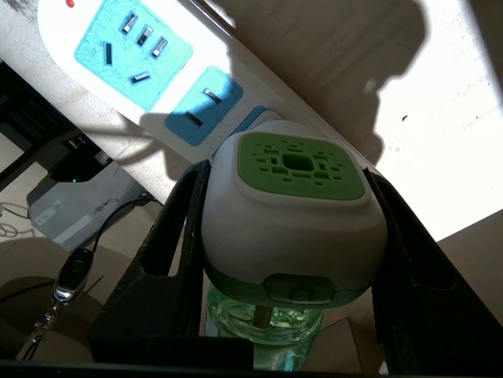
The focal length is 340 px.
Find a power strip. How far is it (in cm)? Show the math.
Position in the image: (185, 95)
Endpoints: (165, 143), (237, 41)
Apparent size = sqrt((237 - 165)^2 + (143 - 41)^2) = 125 px
True size ≈ 6.0 cm
Distance from the camera = focal length * true size / apparent size = 340 * 6.0 / 125 = 16.3 cm
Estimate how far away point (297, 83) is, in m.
0.180
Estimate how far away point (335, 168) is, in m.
0.100
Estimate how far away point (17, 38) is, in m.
0.169
